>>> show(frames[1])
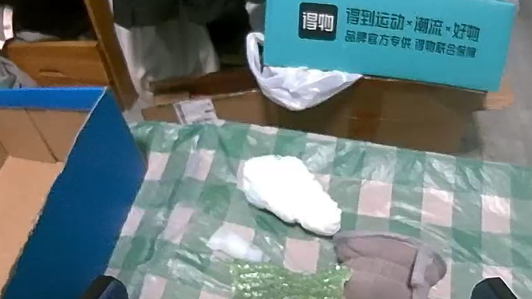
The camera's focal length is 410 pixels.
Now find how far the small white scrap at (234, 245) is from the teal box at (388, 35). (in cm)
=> 35.8 cm
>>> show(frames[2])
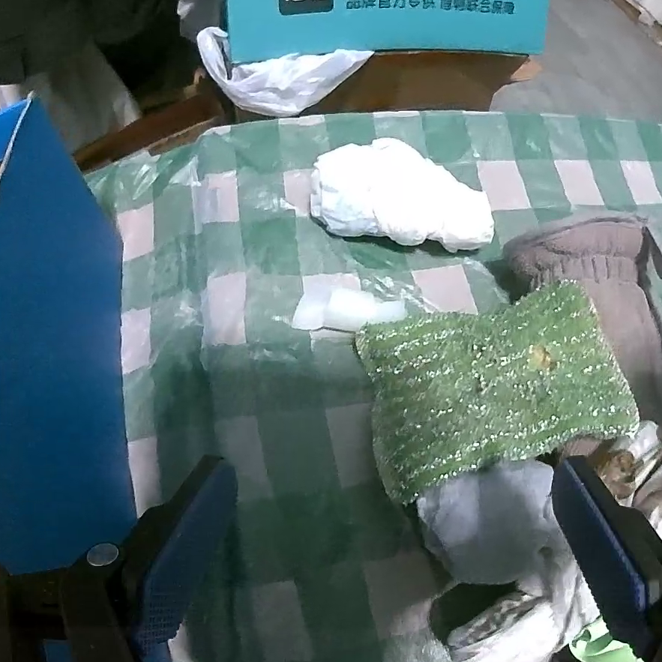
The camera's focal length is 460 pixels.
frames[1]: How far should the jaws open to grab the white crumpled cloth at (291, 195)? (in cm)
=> 5.0 cm
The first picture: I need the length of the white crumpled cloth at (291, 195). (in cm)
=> 9.8 cm
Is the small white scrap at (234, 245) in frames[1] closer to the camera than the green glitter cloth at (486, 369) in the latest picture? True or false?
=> false
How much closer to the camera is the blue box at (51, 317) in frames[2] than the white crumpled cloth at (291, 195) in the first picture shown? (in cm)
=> 21.5 cm
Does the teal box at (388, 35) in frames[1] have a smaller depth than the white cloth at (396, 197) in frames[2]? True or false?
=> false
